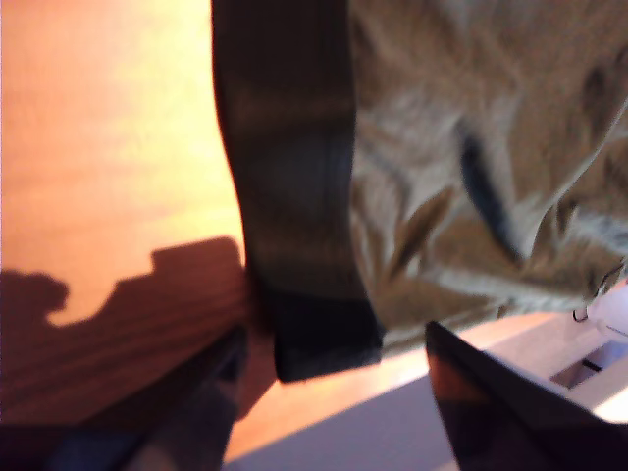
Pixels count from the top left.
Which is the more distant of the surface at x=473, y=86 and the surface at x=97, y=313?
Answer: Between the surface at x=473, y=86 and the surface at x=97, y=313, the object deeper in the scene is the surface at x=473, y=86.
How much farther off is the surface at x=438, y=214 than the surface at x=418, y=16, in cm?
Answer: Measured from the camera, the surface at x=438, y=214 sits behind the surface at x=418, y=16 by 3.0cm.
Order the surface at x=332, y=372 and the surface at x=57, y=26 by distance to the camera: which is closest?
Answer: Checking the surface at x=332, y=372 against the surface at x=57, y=26, the one with less depth is the surface at x=57, y=26.
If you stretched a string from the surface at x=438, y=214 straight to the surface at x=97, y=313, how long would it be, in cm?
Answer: The 3D distance between the surface at x=438, y=214 and the surface at x=97, y=313 comes to 11.6cm.
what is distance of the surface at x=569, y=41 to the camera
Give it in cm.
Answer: Judging by eye, the surface at x=569, y=41 is 17.3cm from the camera.
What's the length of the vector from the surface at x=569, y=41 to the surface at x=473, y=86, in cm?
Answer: The segment joining the surface at x=569, y=41 and the surface at x=473, y=86 has a length of 5.4cm.
